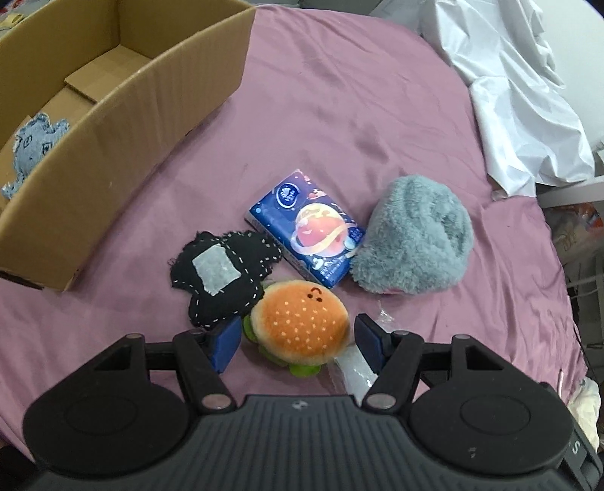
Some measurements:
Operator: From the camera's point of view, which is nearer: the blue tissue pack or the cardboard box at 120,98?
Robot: cardboard box
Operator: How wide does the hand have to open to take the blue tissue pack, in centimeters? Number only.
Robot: 7
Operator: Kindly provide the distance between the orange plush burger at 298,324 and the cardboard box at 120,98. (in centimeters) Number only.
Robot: 13
